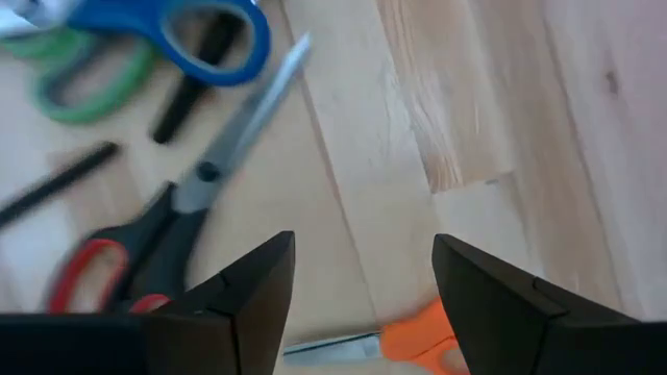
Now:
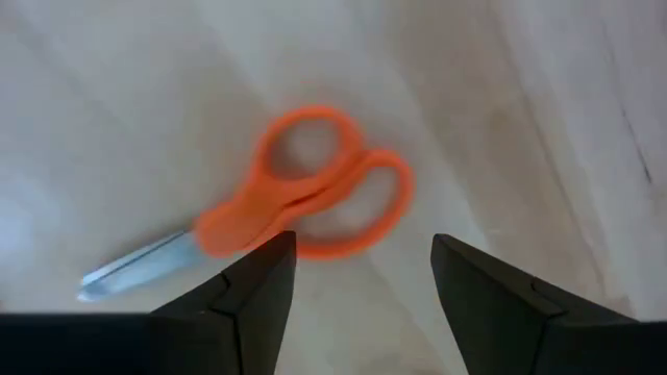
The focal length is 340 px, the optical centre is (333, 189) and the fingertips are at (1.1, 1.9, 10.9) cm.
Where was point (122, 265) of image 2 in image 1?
[317, 345]
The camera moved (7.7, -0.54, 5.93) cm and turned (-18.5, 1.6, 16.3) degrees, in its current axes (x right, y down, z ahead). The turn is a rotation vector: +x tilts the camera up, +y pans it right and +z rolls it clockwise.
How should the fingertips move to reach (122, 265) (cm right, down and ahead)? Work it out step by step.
Match in image 1: (317, 345)
Lens distortion: small
With the camera's turn undone = (317, 345) rotated by (18.5, -1.6, -16.3) degrees = (335, 227)
Shift in x = 335 - 122 = 213 px
Pixels from centre = 335 - 333 = 2 px
Depth = (focal length * move right - pixels from centre * move ahead) / shift = (340 * 7.7 - 2 * 5.93) / 213 = (2618 - 11.86) / 213 = 2606.14 / 213 = 12.2 cm
Right of the camera = (x - centre x) * depth / focal length = (122 - 333) * 12.2 / 340 = -7.6 cm
Down from the camera = (y - centre y) * depth / focal length = (265 - 189) * 12.2 / 340 = 2.7 cm
From the fingertips = (right, down, depth) - fingertips = (-7.6, 2.7, 12.2) - (1.1, 1.9, 10.9) = (-8.7, 0.8, 1.3) cm
Between the fingers? no
